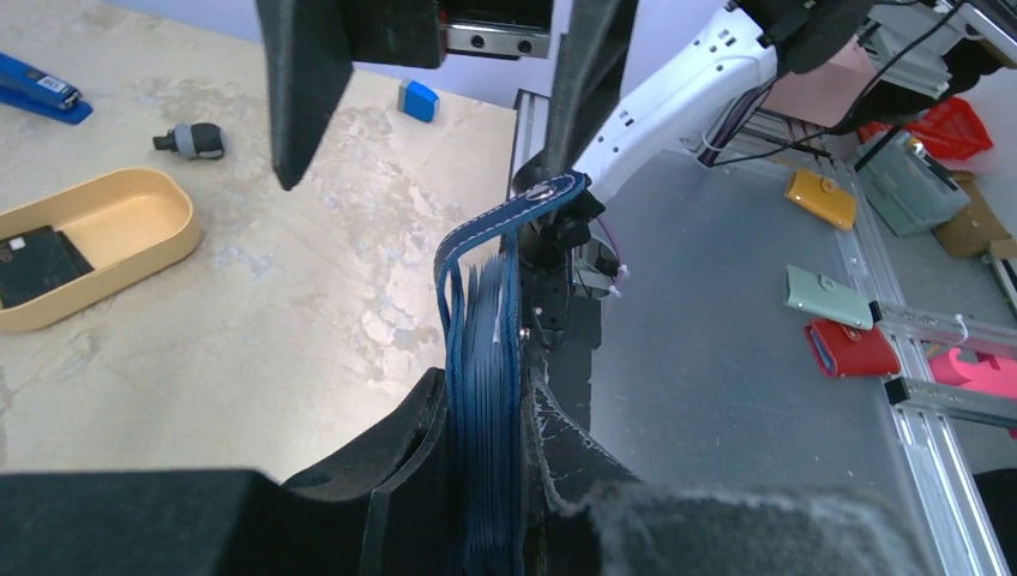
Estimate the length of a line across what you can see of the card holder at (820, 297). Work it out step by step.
Physical size ~ 11.2 cm
Edge pixels: (786, 284), (869, 311)
Size in the image = sqrt((869 - 786)**2 + (311 - 284)**2) = 87 px
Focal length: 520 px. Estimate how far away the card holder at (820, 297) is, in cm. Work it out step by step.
Depth = focal length * physical size / size in the image = 520 * 11.2 / 87 = 66.9 cm
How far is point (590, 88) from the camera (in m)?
0.160
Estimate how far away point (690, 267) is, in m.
0.676
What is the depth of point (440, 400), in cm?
11.3
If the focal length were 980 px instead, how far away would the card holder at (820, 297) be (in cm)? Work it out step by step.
Depth = focal length * physical size / size in the image = 980 * 11.2 / 87 = 126.2 cm
